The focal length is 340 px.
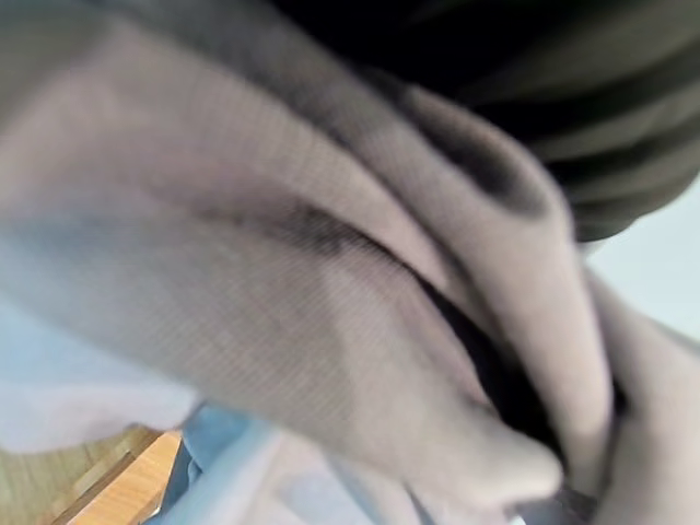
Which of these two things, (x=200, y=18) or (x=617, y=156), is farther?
(x=617, y=156)

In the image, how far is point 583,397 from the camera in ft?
0.175

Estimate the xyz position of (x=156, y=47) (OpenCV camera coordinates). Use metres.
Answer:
(-0.025, -0.030, 0.043)

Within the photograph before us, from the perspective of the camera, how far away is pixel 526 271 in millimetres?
50

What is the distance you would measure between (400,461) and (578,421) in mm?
29

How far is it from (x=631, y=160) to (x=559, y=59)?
2.9cm

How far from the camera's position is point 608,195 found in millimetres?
75

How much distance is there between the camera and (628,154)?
0.067m

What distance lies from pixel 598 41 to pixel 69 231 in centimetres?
8.1

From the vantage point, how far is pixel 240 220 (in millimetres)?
50

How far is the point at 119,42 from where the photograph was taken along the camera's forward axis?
4.3 centimetres

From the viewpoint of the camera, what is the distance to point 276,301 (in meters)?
0.047

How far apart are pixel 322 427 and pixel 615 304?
0.168 feet

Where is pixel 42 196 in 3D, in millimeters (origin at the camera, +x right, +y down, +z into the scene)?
(-42, -12, 46)

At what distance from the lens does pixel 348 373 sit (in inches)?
1.89

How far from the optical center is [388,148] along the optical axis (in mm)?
48

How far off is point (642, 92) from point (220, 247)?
0.072 meters

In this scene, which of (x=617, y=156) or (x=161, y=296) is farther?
(x=617, y=156)

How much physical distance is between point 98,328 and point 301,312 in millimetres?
26

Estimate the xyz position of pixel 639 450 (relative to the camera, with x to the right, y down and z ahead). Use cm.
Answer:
(4.4, 2.6, 5.4)
